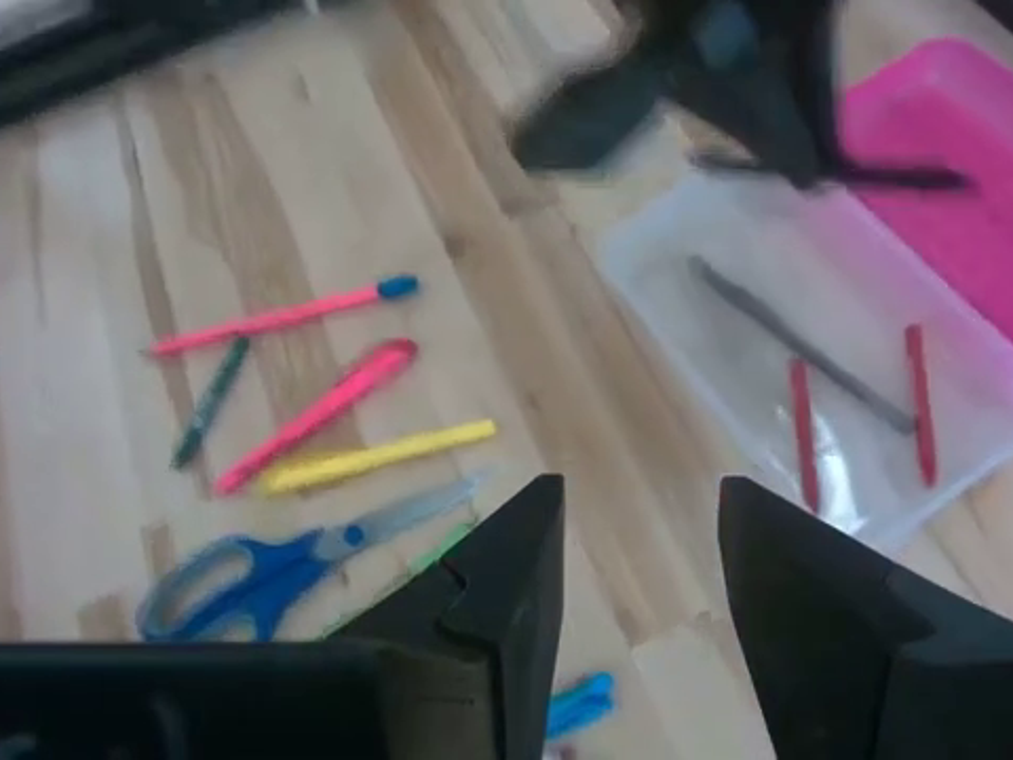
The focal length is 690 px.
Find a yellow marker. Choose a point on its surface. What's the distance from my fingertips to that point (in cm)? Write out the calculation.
Where the fingertips would meet: at (644, 503), depth ~ 10.9 cm
Yellow marker: at (315, 471), depth ~ 37.8 cm
Ahead = object depth - fingertip depth = 37.8 - 10.9 = 26.9 cm
Right of the fingertips ~ -15.5 cm
Down from the fingertips ~ 2.9 cm
Straight-line distance = sqrt(ahead**2 + right**2 + down**2) = sqrt(26.9**2 + (-15.5)**2 + 2.9**2) = 31.2 cm
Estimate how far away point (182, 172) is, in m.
0.493
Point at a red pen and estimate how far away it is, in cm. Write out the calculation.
Position in the image: (380, 366)
Edge pixels: (215, 489), (411, 343)
Apparent span = sqrt((411 - 215)**2 + (489 - 343)**2) = 244 px
Physical span ~ 13.7 cm
Depth = focal length * physical span / apparent span = 690 * 13.7 / 244 = 38.7 cm
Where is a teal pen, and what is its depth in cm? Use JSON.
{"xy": [207, 408], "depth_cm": 40.9}
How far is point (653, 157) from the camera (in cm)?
44.9
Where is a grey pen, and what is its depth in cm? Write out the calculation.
Position in the image: (733, 294)
Edge pixels: (691, 261), (913, 429)
Apparent span = sqrt((913 - 691)**2 + (429 - 261)**2) = 278 px
Physical span ~ 15.3 cm
Depth = focal length * physical span / apparent span = 690 * 15.3 / 278 = 38.0 cm
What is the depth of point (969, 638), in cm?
5.9
